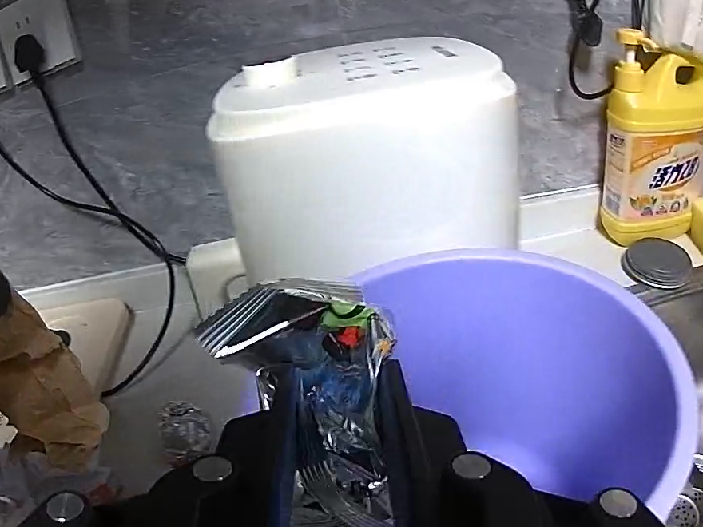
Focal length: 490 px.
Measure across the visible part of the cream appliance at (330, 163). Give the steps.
Physical size ~ 18.0 cm
Endpoints: (222, 183), (517, 130)
Size in pixels = sqrt((517 - 222)**2 + (183 - 130)**2) = 300 px
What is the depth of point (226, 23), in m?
0.425
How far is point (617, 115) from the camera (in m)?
0.437
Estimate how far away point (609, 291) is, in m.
0.220
